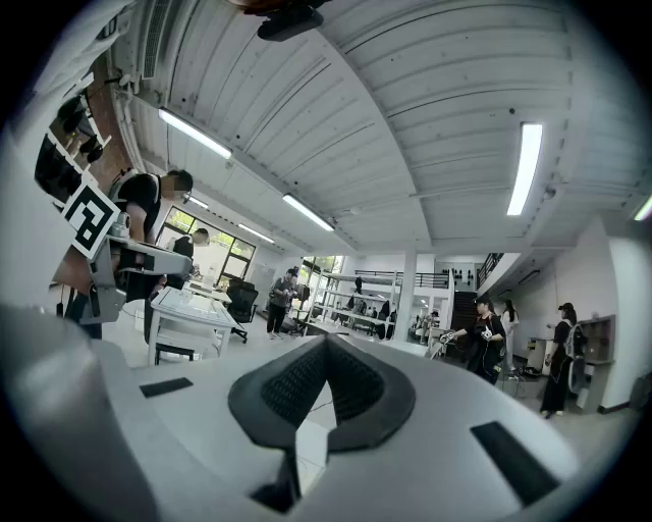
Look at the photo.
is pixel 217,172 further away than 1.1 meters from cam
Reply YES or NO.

YES

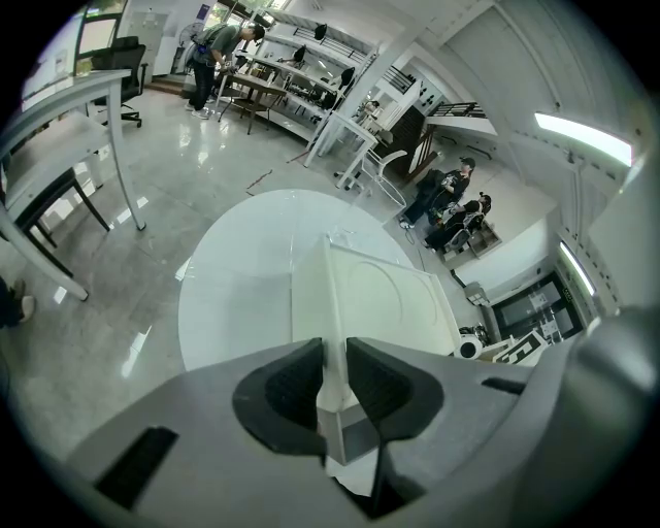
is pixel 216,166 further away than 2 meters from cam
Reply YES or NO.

NO

